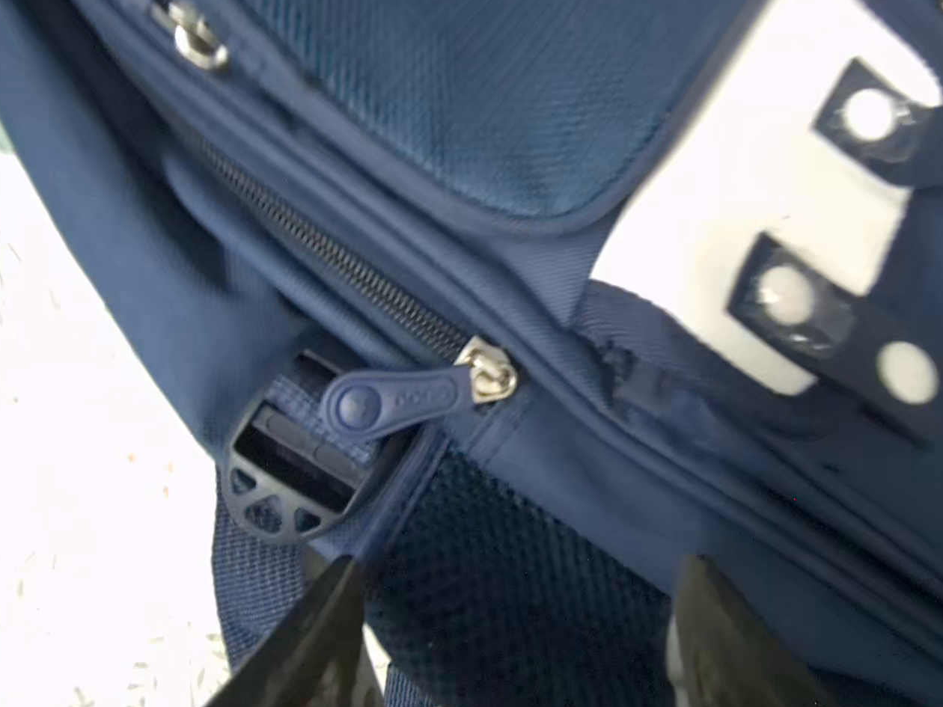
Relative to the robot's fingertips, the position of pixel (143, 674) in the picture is lower.
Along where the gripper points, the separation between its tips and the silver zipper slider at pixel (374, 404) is 2 centimetres.
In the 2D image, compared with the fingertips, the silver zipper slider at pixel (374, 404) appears higher.
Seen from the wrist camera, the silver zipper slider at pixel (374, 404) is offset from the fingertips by 3 centimetres to the left.
